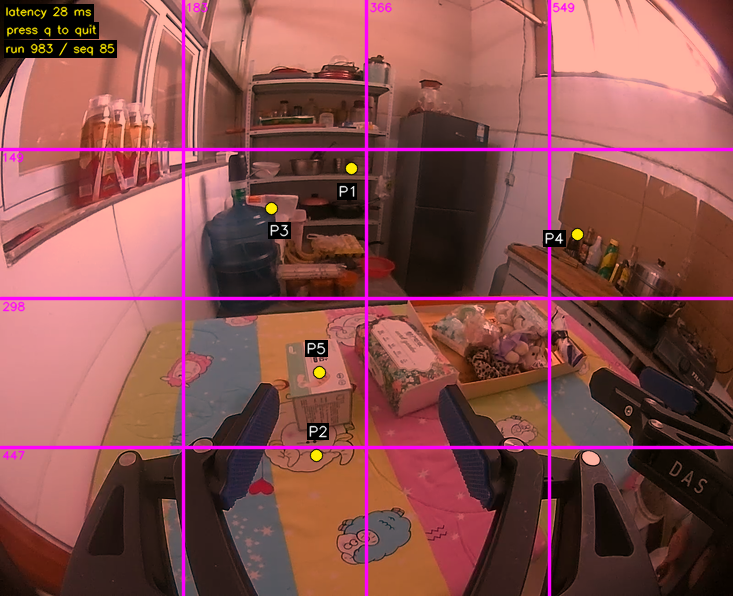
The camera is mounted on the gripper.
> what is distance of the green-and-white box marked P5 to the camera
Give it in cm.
30.9 cm
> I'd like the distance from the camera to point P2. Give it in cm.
28.6 cm
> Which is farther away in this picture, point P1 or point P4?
point P1
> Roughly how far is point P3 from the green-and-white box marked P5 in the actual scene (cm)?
119.9 cm
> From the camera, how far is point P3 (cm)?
128.1 cm
